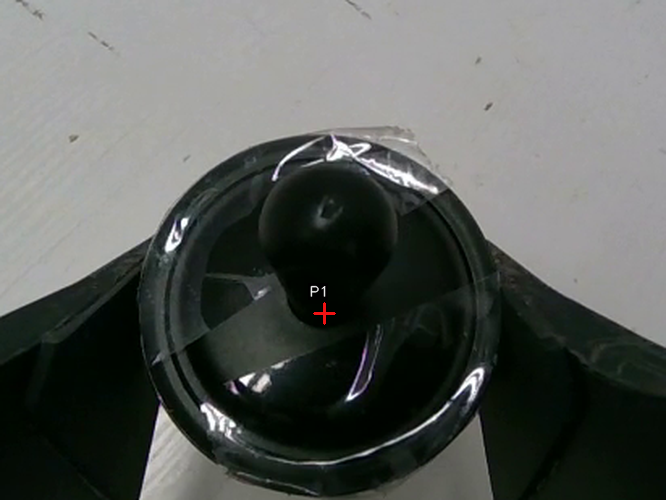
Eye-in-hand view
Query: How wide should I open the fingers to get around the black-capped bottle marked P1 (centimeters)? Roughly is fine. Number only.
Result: 6
